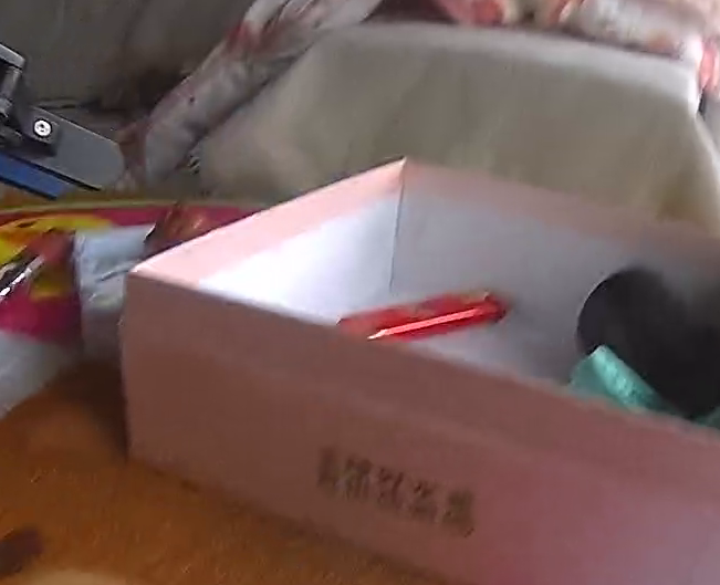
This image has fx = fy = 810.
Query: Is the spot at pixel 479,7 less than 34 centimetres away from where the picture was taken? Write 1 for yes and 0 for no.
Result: 0
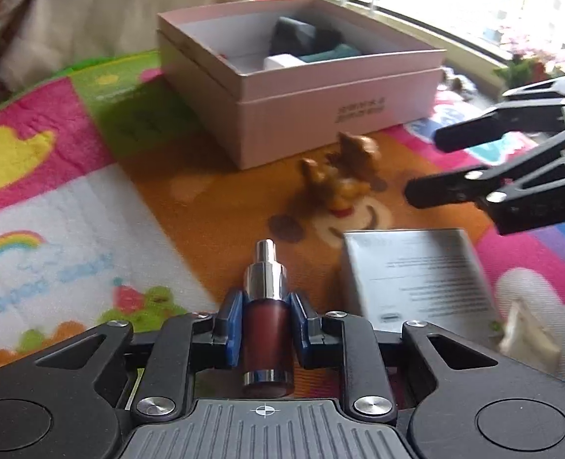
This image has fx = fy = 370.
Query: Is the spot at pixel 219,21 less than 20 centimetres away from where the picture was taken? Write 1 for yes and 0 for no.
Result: 0
